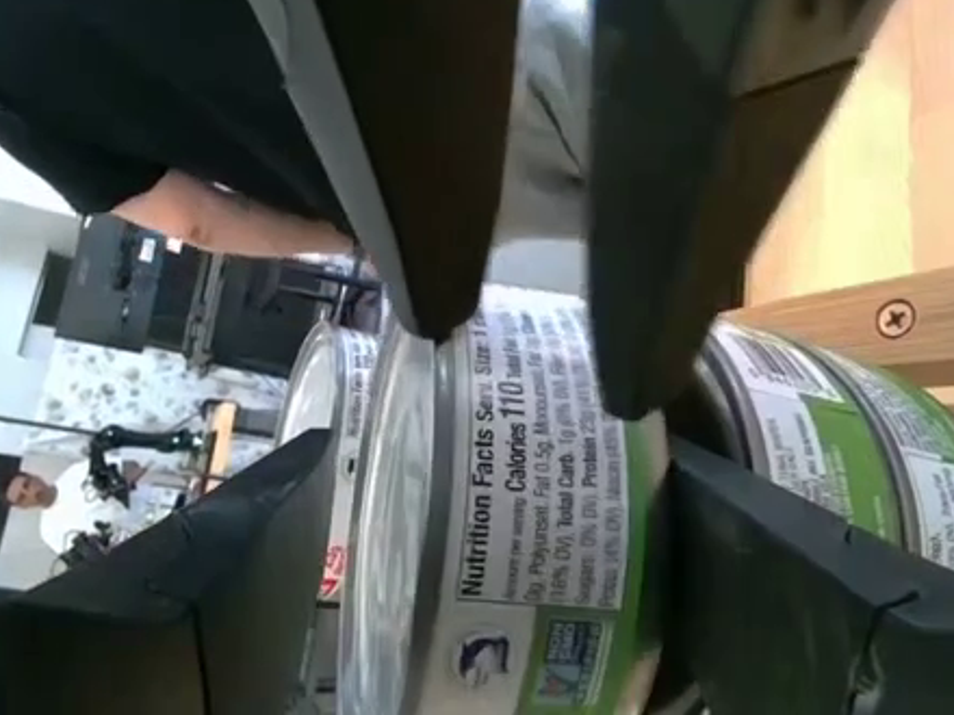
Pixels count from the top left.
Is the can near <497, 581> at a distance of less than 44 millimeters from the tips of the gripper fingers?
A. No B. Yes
B
